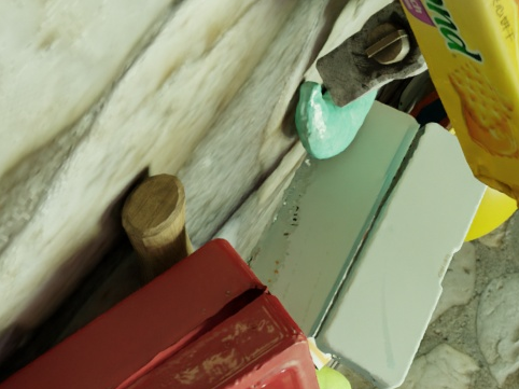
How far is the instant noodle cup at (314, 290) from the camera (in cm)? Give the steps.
Edges: (367, 211), (333, 358)
Physical size: about 13.4 cm
Apparent size = sqrt((367 - 333)^2 + (358 - 211)^2) = 151 px
Focal length: about 990 px
Depth = focal length * physical size / apparent size = 990 * 13.4 / 151 = 87.9 cm
